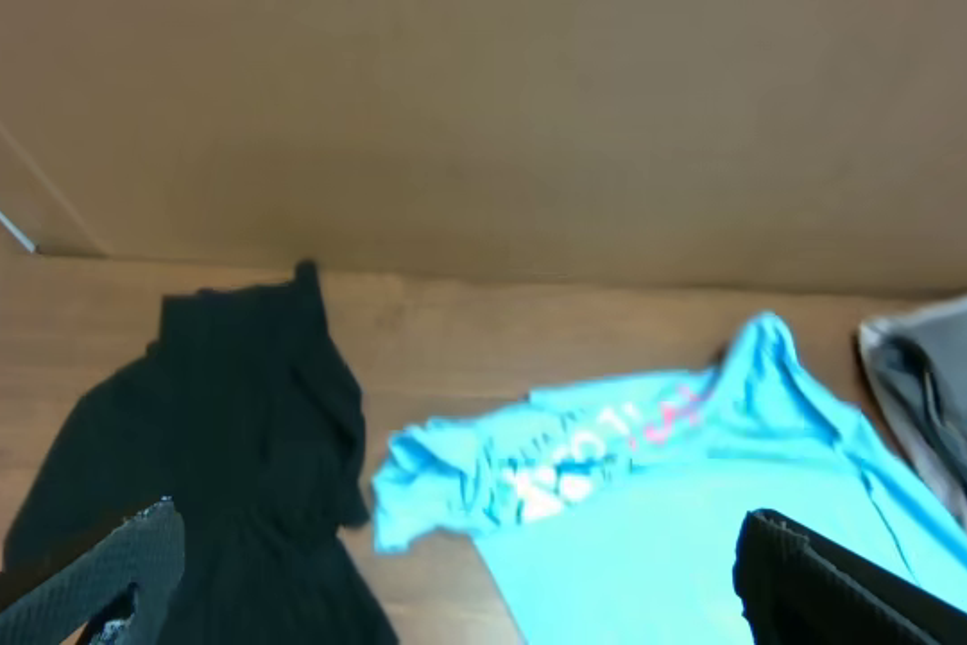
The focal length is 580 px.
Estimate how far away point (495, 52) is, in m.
0.46
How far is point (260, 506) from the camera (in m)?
0.54
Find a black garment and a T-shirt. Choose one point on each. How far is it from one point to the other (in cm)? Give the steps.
Black garment: at (219, 427), depth ≈ 60.4 cm
T-shirt: at (600, 482), depth ≈ 59.7 cm
Offset in the image plane ≈ 39.9 cm
Depth offset = 60.4 − 59.7 = 0.7 cm
Distance = √(offset in the image plane² + depth offset²) = √(39.9² + 0.7²) = 39.9 cm
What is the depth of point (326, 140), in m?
0.55
